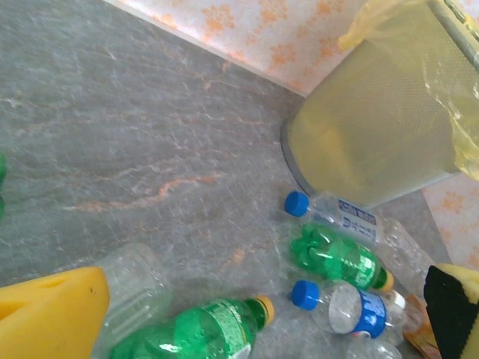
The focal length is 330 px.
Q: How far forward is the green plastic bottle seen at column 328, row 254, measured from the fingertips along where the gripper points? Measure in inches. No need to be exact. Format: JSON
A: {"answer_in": 9}
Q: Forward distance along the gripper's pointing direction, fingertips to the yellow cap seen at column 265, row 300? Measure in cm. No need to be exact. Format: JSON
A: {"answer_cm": 17}
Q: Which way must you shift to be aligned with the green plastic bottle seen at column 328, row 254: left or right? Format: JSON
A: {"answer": "right"}
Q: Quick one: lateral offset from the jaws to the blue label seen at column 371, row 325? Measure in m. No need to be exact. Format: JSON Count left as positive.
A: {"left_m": -0.13}
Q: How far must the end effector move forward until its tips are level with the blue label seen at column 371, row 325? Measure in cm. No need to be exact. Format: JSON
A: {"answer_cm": 19}
